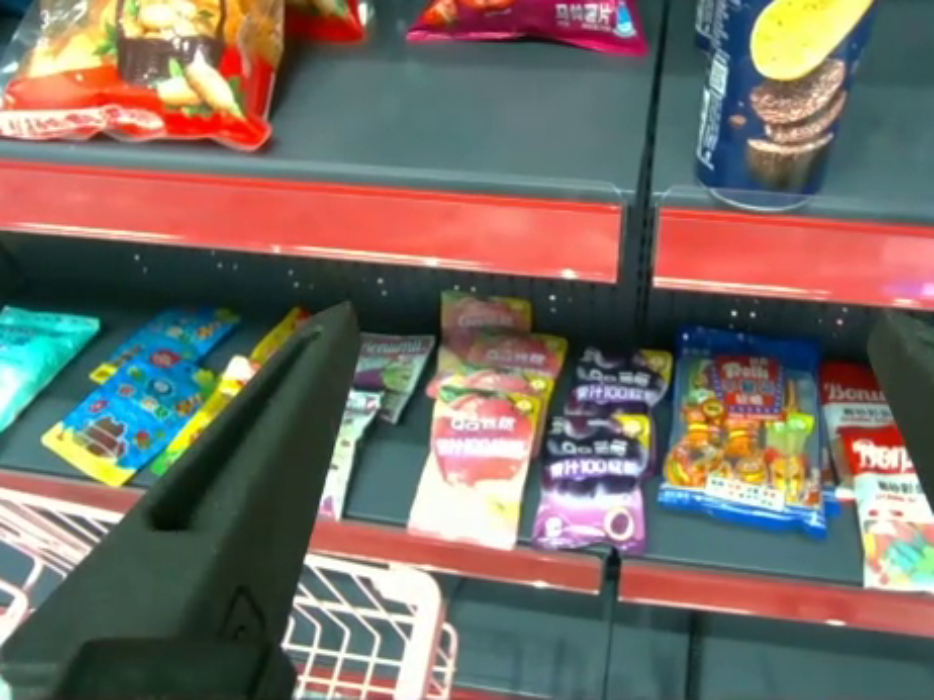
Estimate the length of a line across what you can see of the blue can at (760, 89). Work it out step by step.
True span ≈ 6.2 cm
Endpoints: (707, 82), (845, 101)
Apparent span = √((845 − 707)² + (101 − 82)²) = 139 px
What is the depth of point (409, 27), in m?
0.485
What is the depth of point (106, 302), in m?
0.911
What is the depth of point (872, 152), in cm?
36.1
